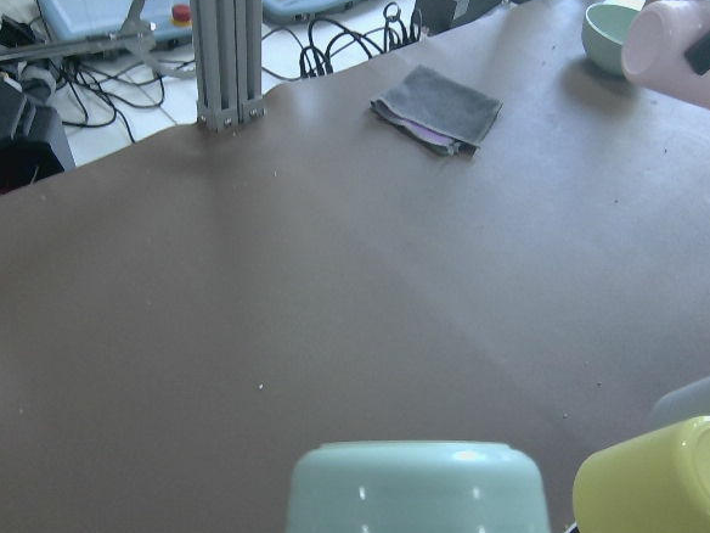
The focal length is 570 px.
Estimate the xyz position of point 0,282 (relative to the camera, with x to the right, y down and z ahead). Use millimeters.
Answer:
(-285, 13, 460)

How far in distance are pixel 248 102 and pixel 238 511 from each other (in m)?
0.416

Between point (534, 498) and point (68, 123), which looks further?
point (68, 123)

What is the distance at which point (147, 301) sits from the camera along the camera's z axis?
466 millimetres

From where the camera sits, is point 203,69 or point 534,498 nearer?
point 534,498

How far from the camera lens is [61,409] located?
1.307 ft

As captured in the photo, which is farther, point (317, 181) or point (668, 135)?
point (668, 135)

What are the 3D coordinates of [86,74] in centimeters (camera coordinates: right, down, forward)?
(-38.2, -27.3, 82.0)

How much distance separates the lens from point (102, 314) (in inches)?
17.84

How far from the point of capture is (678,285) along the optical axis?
1.820ft

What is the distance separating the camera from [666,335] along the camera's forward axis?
1.674 feet

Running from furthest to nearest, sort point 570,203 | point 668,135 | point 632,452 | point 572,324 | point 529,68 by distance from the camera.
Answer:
point 529,68
point 668,135
point 570,203
point 572,324
point 632,452

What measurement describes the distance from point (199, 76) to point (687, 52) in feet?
1.398

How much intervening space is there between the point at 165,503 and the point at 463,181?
42.6 cm

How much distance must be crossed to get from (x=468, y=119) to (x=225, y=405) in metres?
0.448

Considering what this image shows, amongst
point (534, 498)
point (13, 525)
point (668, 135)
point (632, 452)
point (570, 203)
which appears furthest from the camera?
point (668, 135)

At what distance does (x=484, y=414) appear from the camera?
435 mm

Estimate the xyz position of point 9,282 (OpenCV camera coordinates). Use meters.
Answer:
(-0.278, 0.013, 0.461)

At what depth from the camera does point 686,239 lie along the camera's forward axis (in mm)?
602

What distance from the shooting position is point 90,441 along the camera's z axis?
15.22 inches

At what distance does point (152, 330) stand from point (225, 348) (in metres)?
0.059

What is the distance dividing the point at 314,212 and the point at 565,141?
0.343 m

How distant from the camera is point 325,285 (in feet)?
1.640
